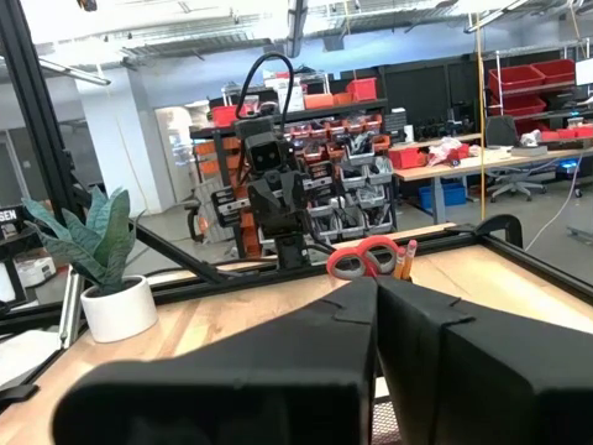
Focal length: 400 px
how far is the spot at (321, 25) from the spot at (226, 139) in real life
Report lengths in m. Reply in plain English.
The segment joining the spot at (226, 139) and the spot at (321, 25) has a length of 2.84 m.
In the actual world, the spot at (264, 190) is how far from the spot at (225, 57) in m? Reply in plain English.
The actual distance between the spot at (264, 190) and the spot at (225, 57) is close to 4.87 m.
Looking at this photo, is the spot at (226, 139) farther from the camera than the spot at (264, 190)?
yes
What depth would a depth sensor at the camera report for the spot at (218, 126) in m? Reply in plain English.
From where the picture was taken, the spot at (218, 126) is about 2.53 m away.
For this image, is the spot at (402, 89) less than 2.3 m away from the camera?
no
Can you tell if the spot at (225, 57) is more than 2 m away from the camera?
yes
